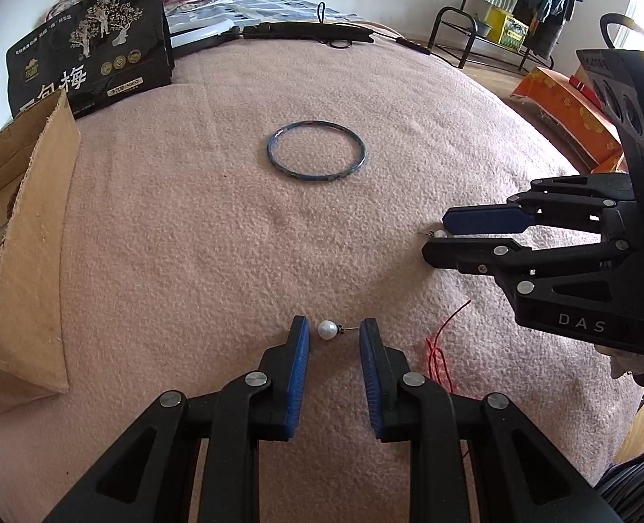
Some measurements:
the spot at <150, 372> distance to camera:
10.7 cm
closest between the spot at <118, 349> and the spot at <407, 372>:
the spot at <407, 372>
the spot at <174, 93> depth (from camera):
23.1 cm
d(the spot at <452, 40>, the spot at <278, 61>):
221.7 cm
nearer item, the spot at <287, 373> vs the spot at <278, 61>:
the spot at <287, 373>
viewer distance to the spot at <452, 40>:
152.6 cm
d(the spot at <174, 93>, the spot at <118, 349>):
26.0 cm
